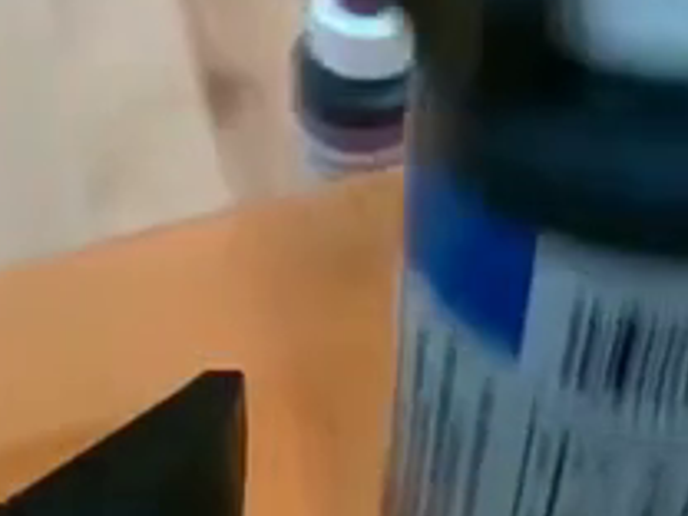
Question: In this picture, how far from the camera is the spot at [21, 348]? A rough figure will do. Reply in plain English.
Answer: From where the picture was taken, the spot at [21, 348] is about 235 mm away.

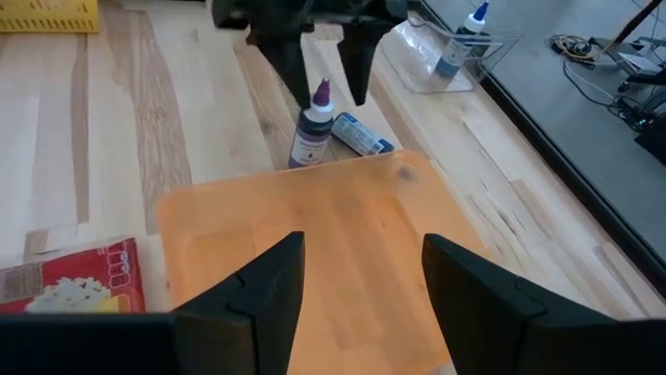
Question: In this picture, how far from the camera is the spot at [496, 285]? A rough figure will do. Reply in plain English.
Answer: From where the picture was taken, the spot at [496, 285] is about 69 mm away.

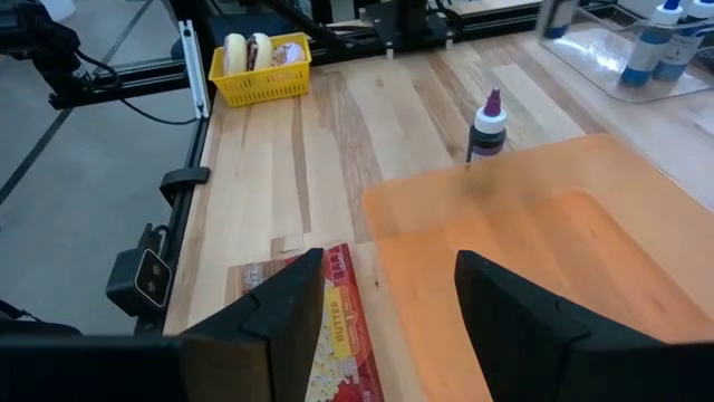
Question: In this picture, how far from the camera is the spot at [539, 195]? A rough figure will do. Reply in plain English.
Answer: From where the picture was taken, the spot at [539, 195] is about 387 mm away.

